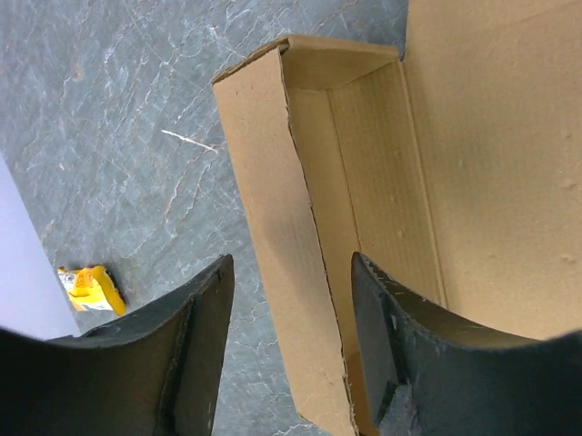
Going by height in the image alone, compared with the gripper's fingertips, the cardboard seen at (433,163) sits higher.
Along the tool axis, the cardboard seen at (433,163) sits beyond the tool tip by 7.5 centimetres.
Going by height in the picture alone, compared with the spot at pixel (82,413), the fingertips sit higher.
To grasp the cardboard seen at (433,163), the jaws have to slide right.
